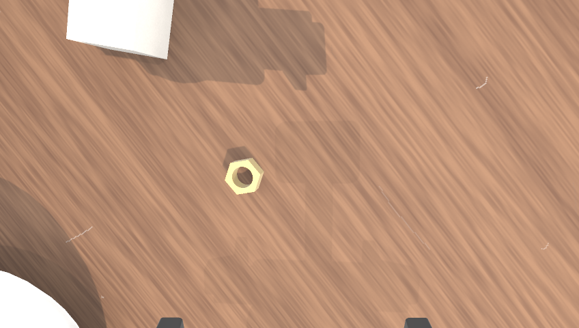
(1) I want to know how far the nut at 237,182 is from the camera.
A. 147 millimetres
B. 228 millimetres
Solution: B
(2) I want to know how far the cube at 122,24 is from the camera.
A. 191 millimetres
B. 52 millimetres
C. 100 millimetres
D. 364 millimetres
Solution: A
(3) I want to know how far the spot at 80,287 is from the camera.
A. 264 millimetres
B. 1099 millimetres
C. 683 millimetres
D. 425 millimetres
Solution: A
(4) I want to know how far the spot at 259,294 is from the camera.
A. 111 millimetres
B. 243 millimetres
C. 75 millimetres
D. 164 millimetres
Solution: B
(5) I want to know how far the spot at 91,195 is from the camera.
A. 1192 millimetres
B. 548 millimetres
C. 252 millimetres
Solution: C
